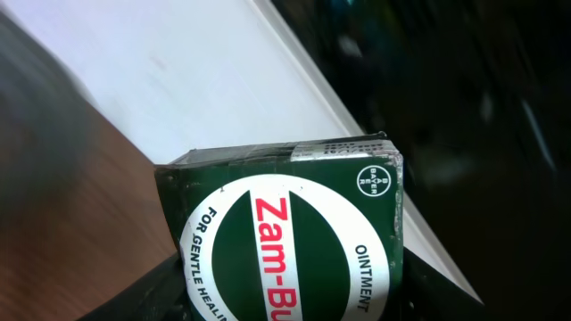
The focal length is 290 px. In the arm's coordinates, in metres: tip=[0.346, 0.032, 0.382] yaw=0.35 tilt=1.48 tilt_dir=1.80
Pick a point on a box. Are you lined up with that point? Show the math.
Box: pixel (284, 209)
Spot straight below the gripper: below the image
Offset right in the image ~ -0.023 m
Offset up in the image ~ -0.004 m
Image right, in the arm's axes = (cos(yaw), sin(yaw)) = (cos(0.35), sin(0.35)) = (0.939, 0.343)
Image up, in the arm's axes = (-sin(yaw), cos(yaw)) = (-0.343, 0.939)
Move = offset right * image right + offset up * image up = -0.023 * (0.939, 0.343) + (-0.004) * (-0.343, 0.939) = (-0.020, -0.012) m
New position = tip + move = (0.346, 0.032) + (-0.020, -0.012) = (0.326, 0.020) m
Distance to move = sqrt((-0.020)**2 + (-0.012)**2) = 0.023 m
Lined up (within 0.02 m)? 0.023 >= 0.02, so no
